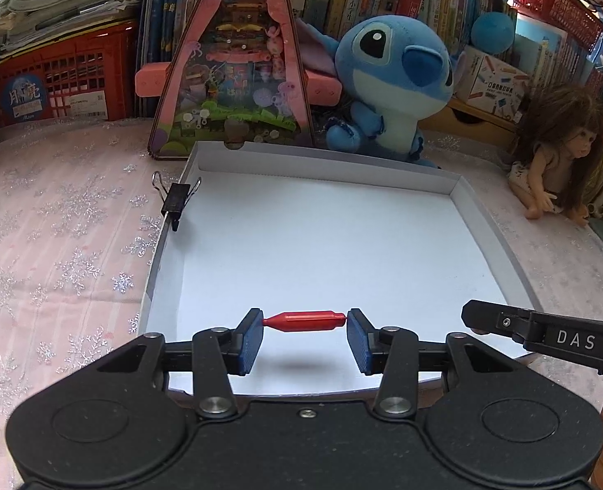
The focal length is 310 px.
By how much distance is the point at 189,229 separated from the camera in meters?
0.23

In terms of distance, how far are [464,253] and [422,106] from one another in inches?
6.43

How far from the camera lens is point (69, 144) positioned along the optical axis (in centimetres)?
28.1

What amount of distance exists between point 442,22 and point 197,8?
380 millimetres

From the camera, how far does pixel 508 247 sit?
9.98 inches

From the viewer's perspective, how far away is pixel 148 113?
0.34 m

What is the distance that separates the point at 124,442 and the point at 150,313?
12.3cm

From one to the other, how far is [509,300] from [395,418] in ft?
0.84

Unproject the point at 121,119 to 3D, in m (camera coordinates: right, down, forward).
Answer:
(-0.236, -0.163, 0.328)

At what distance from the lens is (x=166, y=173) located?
28.0 centimetres

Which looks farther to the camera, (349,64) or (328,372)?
(349,64)

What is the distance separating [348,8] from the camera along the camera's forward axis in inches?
12.66

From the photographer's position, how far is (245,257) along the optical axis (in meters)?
0.23

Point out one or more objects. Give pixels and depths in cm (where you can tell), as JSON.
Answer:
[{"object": "red crate", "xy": [58, 85]}, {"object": "black binder clip", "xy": [176, 201], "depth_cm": 20.7}, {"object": "white cardboard tray", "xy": [499, 246], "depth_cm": 26.2}, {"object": "Stitch plush", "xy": [387, 81], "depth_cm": 27.0}, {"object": "pink toy house", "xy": [231, 73], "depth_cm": 26.4}, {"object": "doll", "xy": [560, 147], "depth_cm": 34.7}]

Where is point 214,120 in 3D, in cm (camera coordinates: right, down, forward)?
(-9.0, -12.7, 28.8)

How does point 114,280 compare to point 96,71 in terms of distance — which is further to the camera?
point 96,71

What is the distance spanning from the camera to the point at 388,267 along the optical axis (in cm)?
24.8

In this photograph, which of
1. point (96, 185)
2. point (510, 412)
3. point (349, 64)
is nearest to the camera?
point (510, 412)
